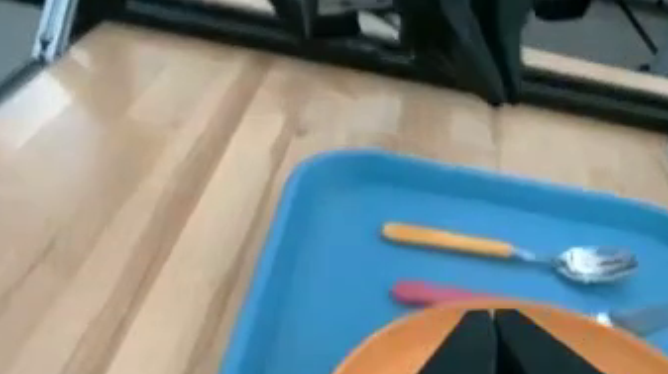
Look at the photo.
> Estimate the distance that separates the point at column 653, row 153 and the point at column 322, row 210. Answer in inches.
Roughly 14.6in.
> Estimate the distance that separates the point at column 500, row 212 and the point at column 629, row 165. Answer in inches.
Roughly 7.4in.
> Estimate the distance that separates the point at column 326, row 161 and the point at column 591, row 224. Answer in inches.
Roughly 8.7in.
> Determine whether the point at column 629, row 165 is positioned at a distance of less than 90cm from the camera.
Yes.
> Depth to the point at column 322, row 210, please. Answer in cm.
Roughly 47.4cm.
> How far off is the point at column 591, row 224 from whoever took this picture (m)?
Roughly 0.501m.
